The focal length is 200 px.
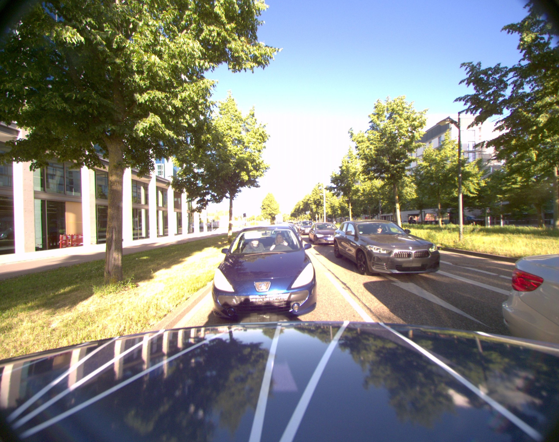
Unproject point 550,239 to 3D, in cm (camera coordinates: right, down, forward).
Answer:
(1580, 97, 1147)

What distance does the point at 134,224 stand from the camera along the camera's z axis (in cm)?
2214

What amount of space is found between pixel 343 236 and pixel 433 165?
24131 millimetres

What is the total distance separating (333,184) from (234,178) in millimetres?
15586

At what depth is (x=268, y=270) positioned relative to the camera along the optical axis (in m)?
3.25

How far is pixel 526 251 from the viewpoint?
6.98 meters

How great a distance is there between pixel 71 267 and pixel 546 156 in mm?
28851

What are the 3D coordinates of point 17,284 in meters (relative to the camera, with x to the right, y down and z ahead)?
(-7.80, 1.80, 5.83)

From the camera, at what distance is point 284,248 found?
4915 millimetres

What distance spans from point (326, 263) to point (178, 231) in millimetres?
29797

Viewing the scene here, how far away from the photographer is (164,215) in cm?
3006

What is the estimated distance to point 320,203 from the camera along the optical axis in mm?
42869

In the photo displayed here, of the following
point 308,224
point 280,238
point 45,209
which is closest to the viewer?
point 280,238

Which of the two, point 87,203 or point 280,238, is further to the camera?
point 87,203

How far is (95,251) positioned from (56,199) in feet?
18.9

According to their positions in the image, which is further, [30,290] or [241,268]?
[30,290]

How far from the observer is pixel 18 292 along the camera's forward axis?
5.15 metres

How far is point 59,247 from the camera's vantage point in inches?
584

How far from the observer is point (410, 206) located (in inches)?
1781

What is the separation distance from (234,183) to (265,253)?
10.0 m

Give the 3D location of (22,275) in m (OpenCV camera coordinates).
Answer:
(-9.19, 1.84, 6.99)

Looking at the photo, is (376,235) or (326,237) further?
(326,237)

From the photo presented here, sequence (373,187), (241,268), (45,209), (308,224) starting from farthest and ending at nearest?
(373,187), (308,224), (45,209), (241,268)
